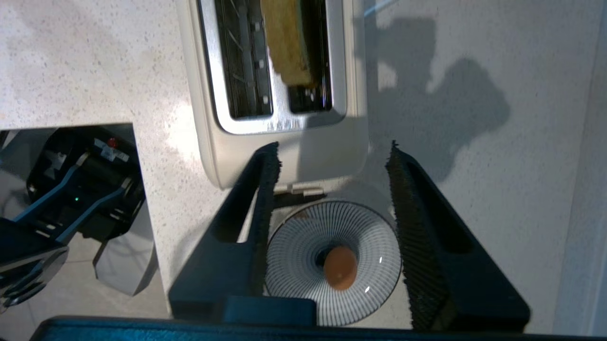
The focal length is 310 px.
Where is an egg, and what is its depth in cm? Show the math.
Position in the image: (340, 268)
Edge pixels: (340, 245), (340, 290)
Span in pixels = 290 - 245 = 45 px
True span ≈ 5.4 cm
Depth = focal length · true span / span in pixels = 310 · 5.4 / 45 = 37.2 cm
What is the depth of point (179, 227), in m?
0.400
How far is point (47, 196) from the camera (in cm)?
86.0
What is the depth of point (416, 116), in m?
0.400
